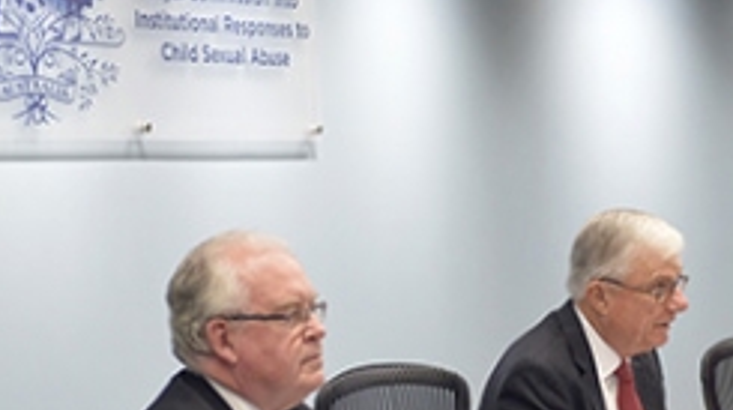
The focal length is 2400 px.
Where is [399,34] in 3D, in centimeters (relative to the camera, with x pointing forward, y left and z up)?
(803, -11, 57)

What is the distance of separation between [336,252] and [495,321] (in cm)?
97

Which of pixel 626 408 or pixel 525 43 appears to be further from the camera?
pixel 525 43

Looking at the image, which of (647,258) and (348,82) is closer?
(647,258)

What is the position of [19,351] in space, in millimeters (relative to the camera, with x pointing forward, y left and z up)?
(6468, 932, -394)

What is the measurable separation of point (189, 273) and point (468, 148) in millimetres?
4404

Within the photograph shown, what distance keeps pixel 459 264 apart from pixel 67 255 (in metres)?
1.98

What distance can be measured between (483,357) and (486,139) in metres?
0.77

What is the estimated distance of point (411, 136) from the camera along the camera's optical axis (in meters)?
8.06

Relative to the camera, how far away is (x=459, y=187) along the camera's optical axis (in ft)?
27.2

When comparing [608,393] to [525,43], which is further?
[525,43]

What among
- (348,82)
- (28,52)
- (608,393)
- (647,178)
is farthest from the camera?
(647,178)

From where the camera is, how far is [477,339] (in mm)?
8315

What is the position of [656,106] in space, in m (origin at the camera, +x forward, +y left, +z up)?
(9.38, -1.14, 0.39)

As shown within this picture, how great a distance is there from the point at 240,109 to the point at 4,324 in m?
1.19

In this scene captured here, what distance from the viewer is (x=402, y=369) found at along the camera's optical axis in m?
5.18

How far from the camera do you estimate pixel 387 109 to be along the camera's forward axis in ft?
26.1

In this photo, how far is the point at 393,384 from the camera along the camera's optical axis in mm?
5133

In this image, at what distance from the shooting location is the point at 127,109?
22.4ft

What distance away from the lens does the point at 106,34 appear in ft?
22.2

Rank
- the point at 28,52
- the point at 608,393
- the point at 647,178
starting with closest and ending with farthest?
the point at 608,393
the point at 28,52
the point at 647,178

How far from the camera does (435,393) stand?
5.22 meters

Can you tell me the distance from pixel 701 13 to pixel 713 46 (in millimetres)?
145
